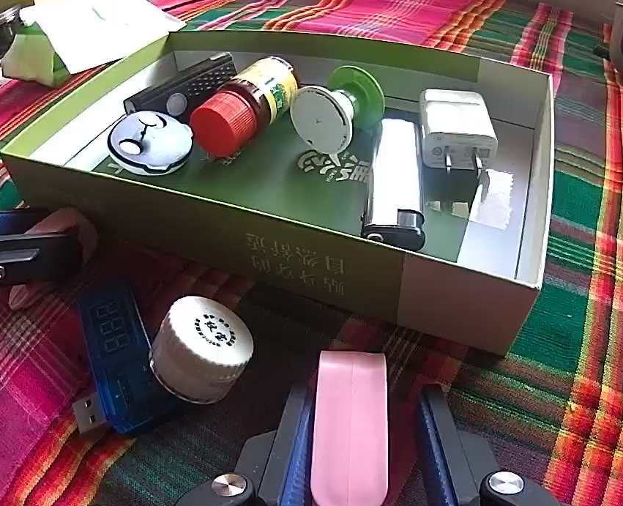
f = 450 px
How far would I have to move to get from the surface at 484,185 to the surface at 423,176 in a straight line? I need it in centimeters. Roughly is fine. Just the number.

3

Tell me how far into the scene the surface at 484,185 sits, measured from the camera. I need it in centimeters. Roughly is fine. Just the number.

19

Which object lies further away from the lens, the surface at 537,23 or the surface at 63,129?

surface at 537,23

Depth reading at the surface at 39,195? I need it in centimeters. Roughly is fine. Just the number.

19

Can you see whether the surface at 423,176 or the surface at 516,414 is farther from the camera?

surface at 423,176

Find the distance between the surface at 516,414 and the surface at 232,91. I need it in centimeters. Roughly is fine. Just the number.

18

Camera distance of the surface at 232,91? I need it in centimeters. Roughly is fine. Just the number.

20

